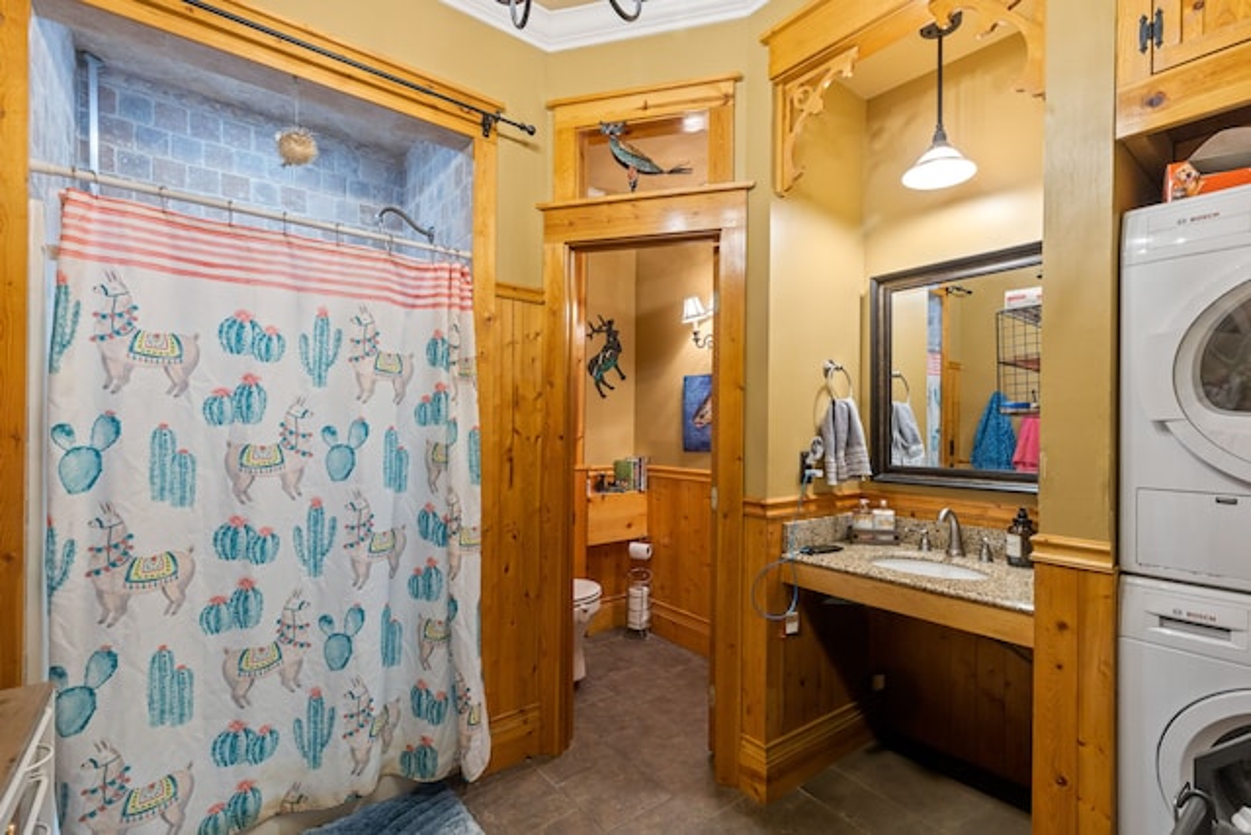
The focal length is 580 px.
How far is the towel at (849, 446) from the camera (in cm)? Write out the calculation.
Endpoints: (832, 397), (846, 481)
Real size ≈ 34.2 cm
Size in pixels = sqrt((846 - 832)^2 + (481 - 397)^2) = 85 px
Depth = focal length * real size / size in pixels = 580 * 34.2 / 85 = 233.4 cm
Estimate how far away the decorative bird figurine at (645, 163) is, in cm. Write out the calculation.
Endpoints: (601, 123), (681, 175)
Real size ≈ 38.8 cm
Size in pixels = sqrt((681 - 601)^2 + (175 - 123)^2) = 95 px
Depth = focal length * real size / size in pixels = 580 * 38.8 / 95 = 236.9 cm
